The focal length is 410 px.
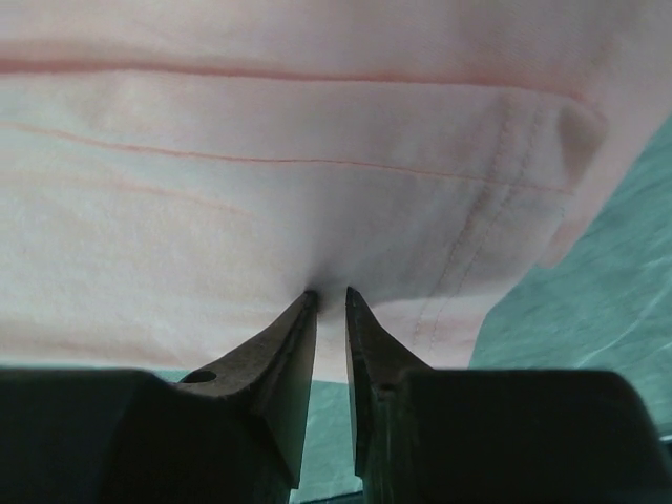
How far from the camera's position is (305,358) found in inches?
4.51

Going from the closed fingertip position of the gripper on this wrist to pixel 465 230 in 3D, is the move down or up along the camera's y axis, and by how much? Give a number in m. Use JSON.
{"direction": "up", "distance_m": 0.025}

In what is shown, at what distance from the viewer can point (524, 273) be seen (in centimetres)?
14.7

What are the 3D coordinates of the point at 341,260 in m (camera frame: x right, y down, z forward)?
(-0.001, 0.004, 0.138)

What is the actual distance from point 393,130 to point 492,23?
34 millimetres

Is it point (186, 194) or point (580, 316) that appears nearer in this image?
point (186, 194)

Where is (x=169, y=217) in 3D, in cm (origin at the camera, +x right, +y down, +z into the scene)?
(-5.3, -1.0, 12.5)

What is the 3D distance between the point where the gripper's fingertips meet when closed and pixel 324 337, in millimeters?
22

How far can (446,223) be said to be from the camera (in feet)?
0.428

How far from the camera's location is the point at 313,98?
10.6 cm

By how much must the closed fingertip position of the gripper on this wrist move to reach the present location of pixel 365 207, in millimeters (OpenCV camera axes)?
(12, -31, -24)

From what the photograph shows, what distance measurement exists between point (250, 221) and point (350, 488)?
23.6 cm

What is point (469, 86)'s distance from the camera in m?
0.105

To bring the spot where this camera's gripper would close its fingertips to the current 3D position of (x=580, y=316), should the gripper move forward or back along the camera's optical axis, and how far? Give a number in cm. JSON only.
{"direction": "forward", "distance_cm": 2.3}

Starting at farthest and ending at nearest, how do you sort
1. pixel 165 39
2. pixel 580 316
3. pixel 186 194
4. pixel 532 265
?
pixel 580 316 > pixel 532 265 > pixel 186 194 > pixel 165 39

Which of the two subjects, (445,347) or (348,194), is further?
(445,347)

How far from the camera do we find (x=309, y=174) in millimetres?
118

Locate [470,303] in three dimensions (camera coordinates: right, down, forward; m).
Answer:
(0.047, 0.020, 0.154)

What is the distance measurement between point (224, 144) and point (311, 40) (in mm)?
35

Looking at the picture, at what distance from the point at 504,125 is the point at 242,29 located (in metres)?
0.071

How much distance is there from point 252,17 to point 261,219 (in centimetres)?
5.6

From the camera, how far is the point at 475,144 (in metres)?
0.114

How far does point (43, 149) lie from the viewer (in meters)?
0.108

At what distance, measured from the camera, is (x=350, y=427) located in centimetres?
22.2

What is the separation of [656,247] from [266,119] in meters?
0.144

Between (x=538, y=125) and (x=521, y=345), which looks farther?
(x=521, y=345)

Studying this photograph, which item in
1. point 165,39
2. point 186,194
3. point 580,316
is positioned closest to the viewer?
point 165,39
